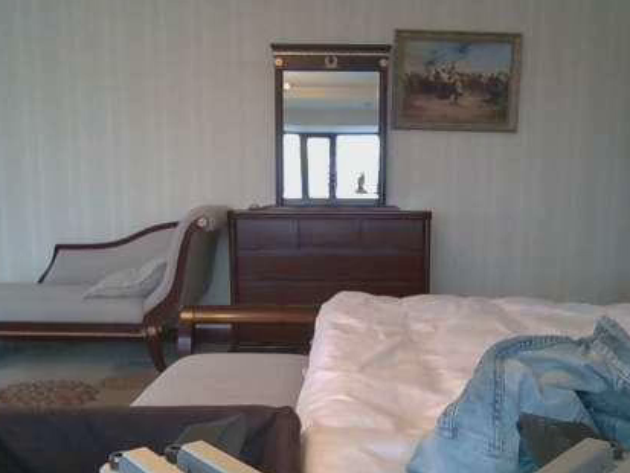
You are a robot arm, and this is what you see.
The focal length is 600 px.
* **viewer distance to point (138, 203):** 3.983 metres
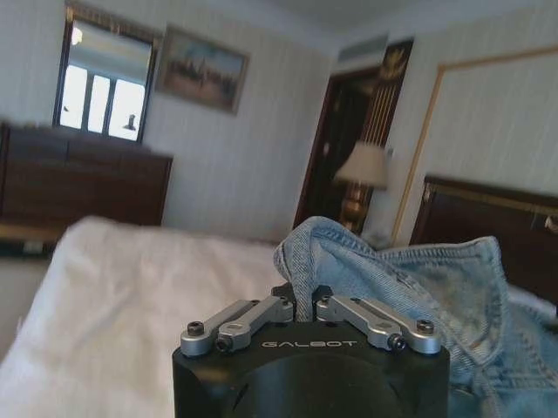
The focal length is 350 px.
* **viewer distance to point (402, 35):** 2.952 metres
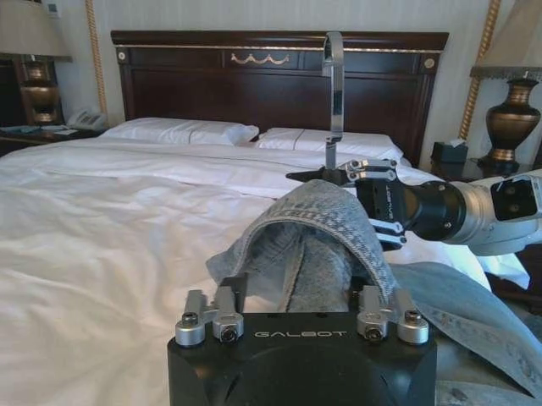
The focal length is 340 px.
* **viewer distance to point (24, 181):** 1.139 metres
